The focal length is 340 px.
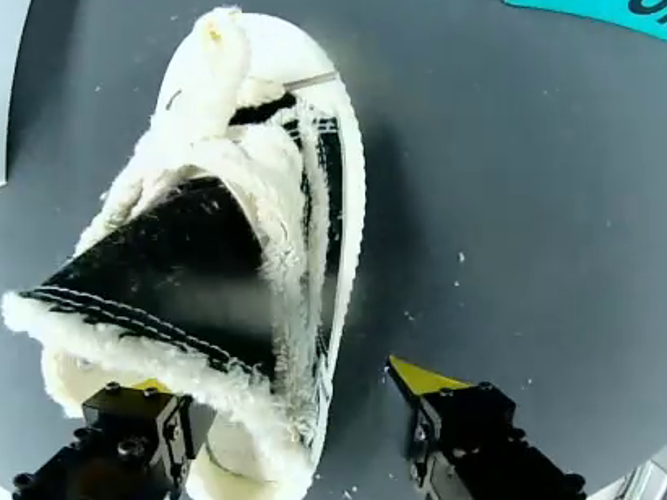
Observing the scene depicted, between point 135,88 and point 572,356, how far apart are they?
1.074 feet

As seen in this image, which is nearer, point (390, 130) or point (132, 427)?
point (132, 427)

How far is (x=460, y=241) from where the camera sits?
0.571 feet

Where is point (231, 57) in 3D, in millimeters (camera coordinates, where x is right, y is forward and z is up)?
(-30, 90, 59)

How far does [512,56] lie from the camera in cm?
16.7

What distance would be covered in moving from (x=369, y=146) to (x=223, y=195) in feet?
0.334

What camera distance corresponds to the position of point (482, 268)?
0.174 meters

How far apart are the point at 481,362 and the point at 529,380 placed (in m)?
0.041

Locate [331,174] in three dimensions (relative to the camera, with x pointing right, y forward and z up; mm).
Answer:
(0, 125, 28)

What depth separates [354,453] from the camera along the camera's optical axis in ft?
0.599

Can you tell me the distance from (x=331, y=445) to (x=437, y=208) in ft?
0.488

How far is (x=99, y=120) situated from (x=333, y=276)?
0.595ft

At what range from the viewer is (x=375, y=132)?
0.171 m

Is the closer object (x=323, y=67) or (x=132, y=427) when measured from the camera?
(x=132, y=427)

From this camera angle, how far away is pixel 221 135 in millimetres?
97

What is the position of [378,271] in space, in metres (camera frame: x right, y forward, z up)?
(0.023, 0.175, -0.011)

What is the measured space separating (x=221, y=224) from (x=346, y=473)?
0.180 meters

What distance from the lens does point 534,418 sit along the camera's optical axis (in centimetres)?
17.9

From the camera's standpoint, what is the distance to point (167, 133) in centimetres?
9.4

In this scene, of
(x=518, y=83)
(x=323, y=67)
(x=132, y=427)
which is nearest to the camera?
(x=132, y=427)

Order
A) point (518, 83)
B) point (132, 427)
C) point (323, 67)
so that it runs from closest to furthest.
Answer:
point (132, 427) → point (323, 67) → point (518, 83)

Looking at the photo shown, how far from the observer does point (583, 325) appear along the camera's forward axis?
0.175 m
